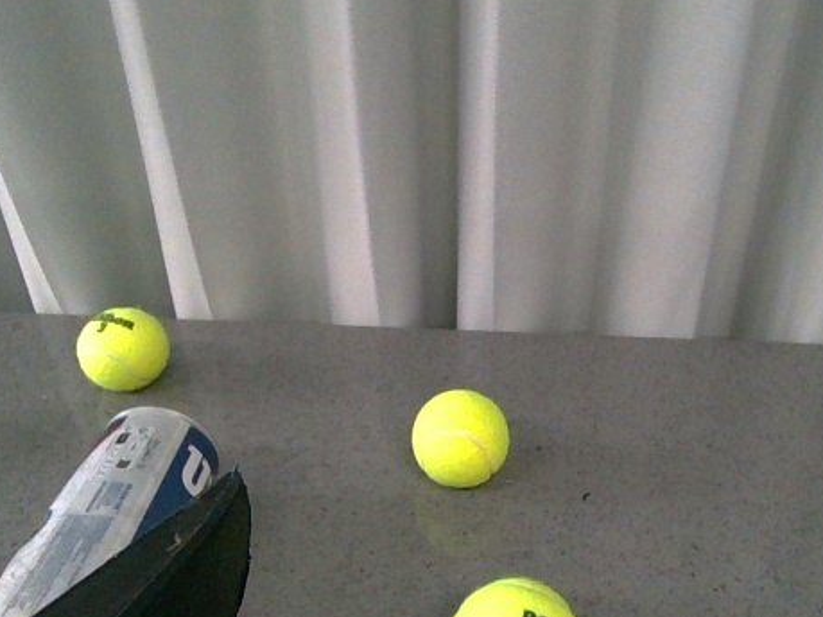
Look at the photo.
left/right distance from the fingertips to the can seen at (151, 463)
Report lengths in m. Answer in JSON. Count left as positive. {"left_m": 0.201}
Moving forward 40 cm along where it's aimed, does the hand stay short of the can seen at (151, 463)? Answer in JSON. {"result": false}
